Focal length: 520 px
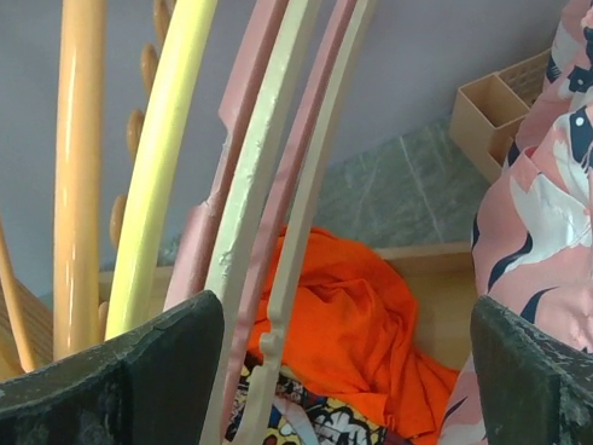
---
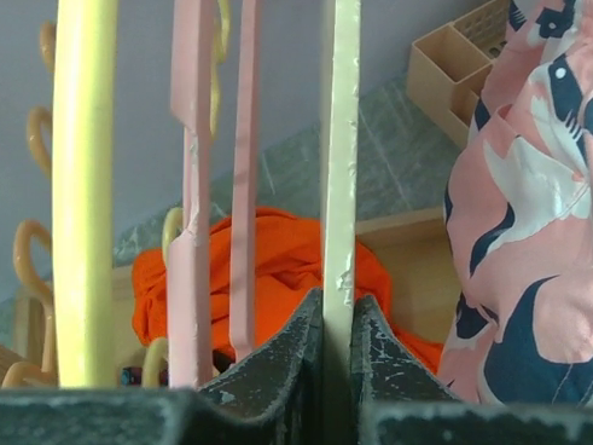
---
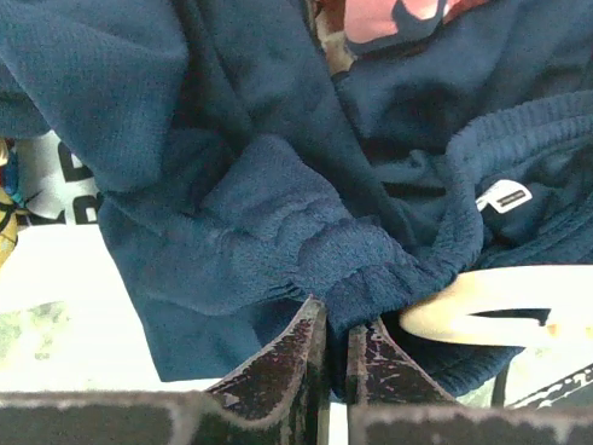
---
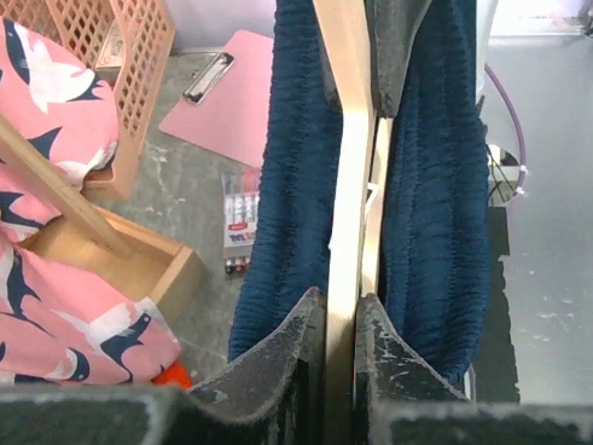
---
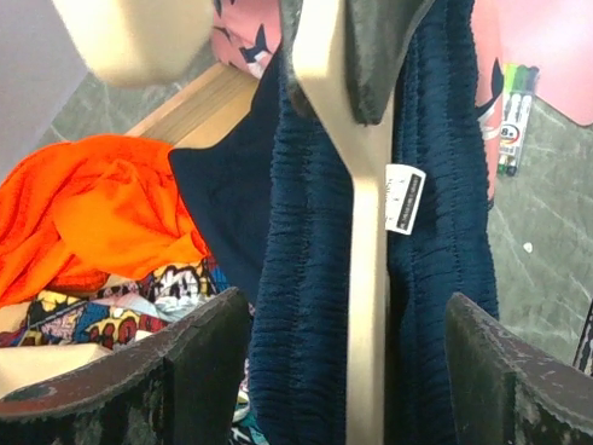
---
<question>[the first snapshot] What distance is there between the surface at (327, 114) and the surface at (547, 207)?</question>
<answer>Estimated: 5.0 in.</answer>
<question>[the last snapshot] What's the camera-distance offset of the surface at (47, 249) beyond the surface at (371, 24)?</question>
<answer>Roughly 18.2 in.</answer>
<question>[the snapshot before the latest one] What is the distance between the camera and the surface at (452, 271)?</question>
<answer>Maybe 6.9 in.</answer>
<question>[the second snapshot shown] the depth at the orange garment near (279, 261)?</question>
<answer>Its depth is about 20.1 in.</answer>
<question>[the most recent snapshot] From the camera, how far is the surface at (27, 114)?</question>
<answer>That's 28.6 in.</answer>
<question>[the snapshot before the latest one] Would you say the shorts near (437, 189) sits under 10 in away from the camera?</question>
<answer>Yes.</answer>
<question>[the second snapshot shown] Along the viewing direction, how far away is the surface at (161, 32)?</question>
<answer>It's about 19.6 in away.</answer>
